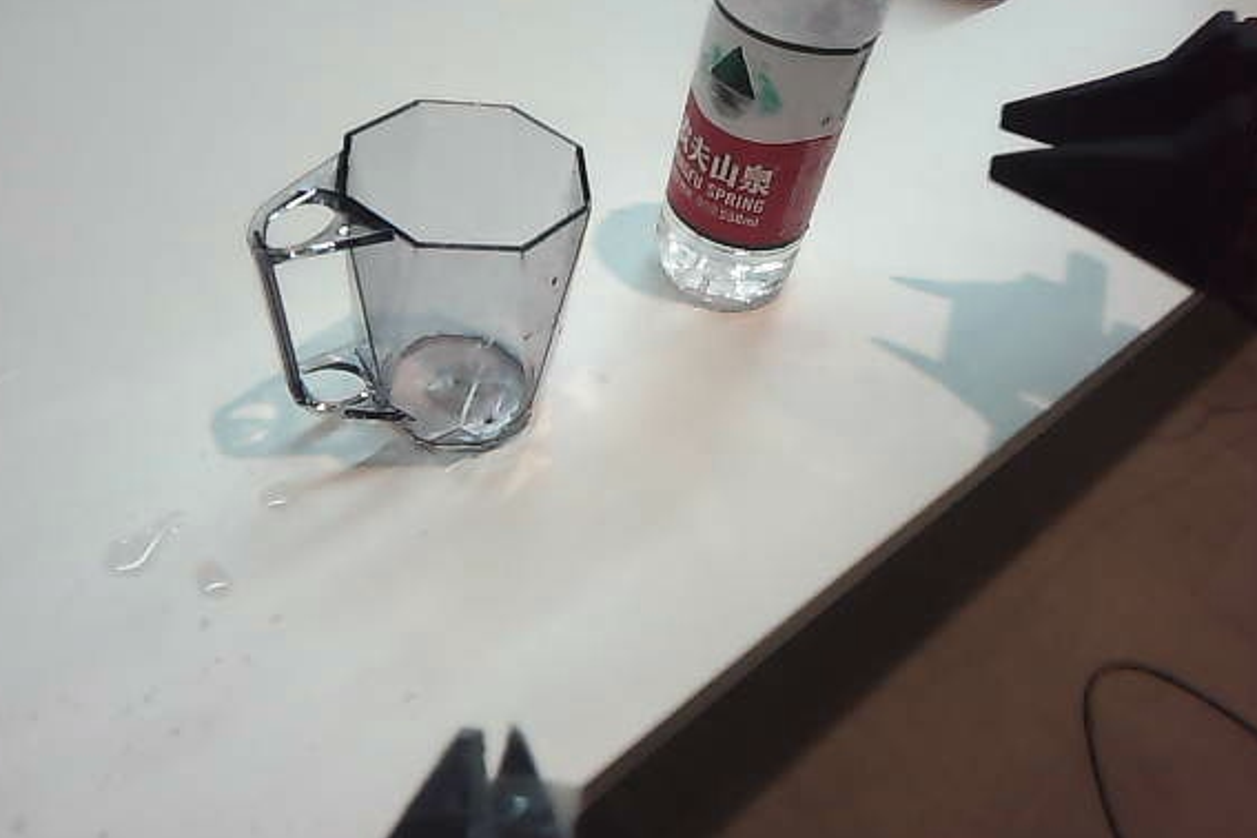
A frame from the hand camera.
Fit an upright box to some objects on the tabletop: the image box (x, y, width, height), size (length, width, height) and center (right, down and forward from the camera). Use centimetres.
- clear plastic mug: [248, 100, 342, 350]; [15.0, 10.2, 10.1]; [-8.2, -7.3, 36.7] cm

